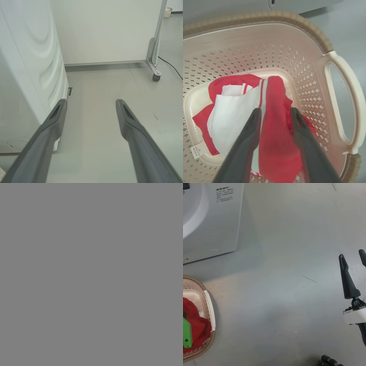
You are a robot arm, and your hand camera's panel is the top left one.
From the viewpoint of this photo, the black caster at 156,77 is 83 cm away.
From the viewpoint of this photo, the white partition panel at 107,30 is 81 cm away.
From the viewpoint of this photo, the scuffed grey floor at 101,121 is 63 cm away.
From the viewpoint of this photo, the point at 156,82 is 87 cm away.
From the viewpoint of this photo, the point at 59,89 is 61 cm away.
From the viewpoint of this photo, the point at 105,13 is 75 cm away.
